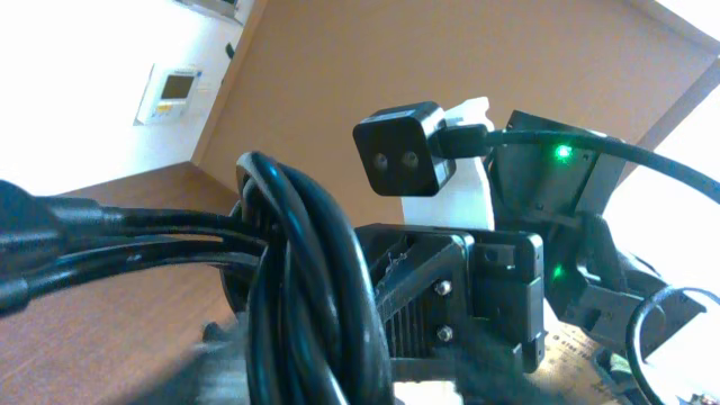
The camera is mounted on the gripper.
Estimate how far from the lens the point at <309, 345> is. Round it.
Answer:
About 3 inches.
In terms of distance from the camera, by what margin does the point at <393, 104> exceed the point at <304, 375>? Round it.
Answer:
About 29 inches.
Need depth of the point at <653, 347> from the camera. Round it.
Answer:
About 9 inches.
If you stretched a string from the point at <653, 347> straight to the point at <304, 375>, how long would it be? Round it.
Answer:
About 11 inches.
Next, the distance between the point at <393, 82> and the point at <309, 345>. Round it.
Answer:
About 31 inches.
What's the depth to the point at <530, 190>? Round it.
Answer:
About 9 inches.
